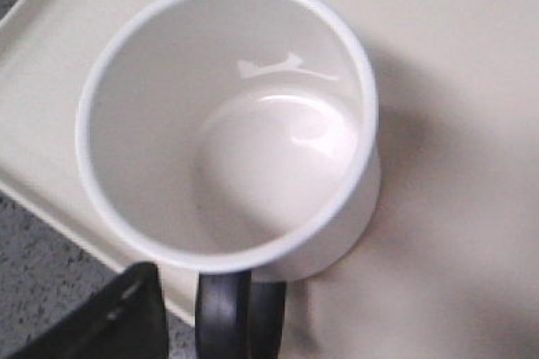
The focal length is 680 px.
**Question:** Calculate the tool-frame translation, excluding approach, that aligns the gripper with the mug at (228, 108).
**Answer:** Left by 2.6 inches, down by 1.2 inches

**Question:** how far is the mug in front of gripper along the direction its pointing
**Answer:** About 7.2 inches

